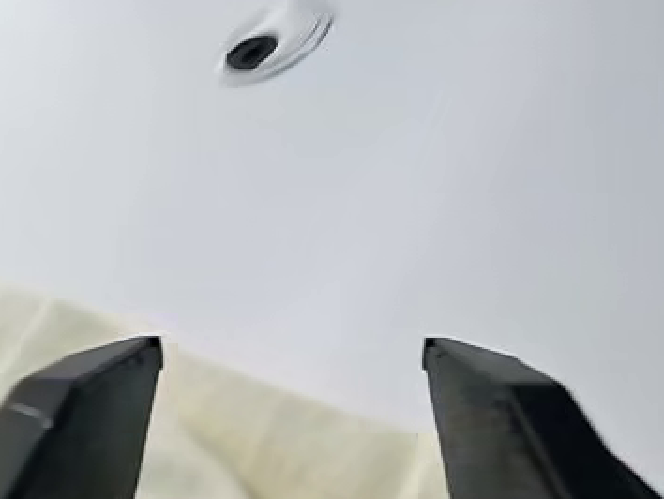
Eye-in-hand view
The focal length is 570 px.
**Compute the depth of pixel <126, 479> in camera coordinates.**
The depth is 0.081 metres.

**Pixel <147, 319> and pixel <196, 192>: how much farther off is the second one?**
Around 0.040 metres, I think.

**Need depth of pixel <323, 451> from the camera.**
Around 0.137 metres.

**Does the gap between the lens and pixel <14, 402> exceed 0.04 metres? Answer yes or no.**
yes

